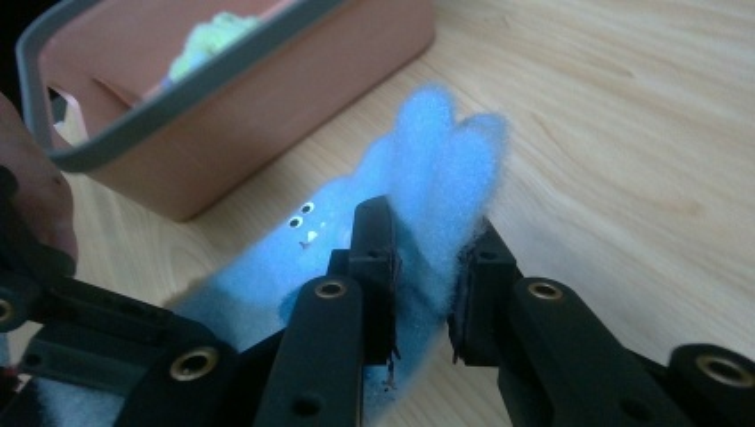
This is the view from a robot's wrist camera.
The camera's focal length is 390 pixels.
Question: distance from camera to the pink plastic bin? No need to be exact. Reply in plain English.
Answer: 22 cm.

